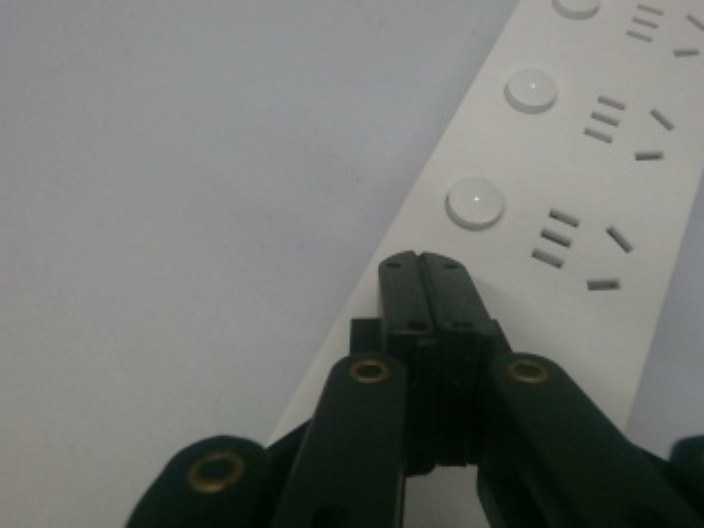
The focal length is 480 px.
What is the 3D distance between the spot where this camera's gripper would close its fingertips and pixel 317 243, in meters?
0.057

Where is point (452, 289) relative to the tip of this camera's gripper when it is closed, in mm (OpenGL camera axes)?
(6, 2, 25)

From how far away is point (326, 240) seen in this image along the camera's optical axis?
6.40 inches

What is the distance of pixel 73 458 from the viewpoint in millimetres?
137

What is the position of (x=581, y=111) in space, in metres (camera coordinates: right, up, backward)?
(0.070, 0.047, -0.143)

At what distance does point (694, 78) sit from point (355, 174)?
11.2 cm

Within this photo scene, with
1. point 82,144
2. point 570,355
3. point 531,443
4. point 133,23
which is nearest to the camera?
point 531,443

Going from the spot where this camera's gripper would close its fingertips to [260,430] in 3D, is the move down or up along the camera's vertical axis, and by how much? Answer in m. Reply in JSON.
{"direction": "down", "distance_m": 0.041}

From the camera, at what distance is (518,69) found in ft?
0.498

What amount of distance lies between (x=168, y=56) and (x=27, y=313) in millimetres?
116

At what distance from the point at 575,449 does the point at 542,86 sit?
123mm

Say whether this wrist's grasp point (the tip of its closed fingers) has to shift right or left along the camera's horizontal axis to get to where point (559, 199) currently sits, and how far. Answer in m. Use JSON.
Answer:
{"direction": "right", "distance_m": 0.046}

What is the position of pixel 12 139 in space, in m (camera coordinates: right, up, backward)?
(-0.131, 0.048, -0.186)

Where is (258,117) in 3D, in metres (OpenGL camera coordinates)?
(-0.036, 0.057, -0.186)

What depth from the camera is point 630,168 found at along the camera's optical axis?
0.133 metres

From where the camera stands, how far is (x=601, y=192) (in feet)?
0.428

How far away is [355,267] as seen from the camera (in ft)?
0.518

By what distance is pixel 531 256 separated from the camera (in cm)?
12.4

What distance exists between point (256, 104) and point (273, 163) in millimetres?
30

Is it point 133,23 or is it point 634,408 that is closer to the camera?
point 634,408

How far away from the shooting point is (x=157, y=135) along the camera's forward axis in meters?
0.184

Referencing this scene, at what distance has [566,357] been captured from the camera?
112 millimetres

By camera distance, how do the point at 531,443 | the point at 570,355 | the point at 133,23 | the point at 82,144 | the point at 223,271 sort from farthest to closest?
the point at 133,23
the point at 82,144
the point at 223,271
the point at 570,355
the point at 531,443

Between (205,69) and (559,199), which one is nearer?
(559,199)

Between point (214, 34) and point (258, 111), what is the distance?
49mm

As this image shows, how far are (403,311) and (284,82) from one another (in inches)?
5.63

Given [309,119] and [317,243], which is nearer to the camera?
[317,243]
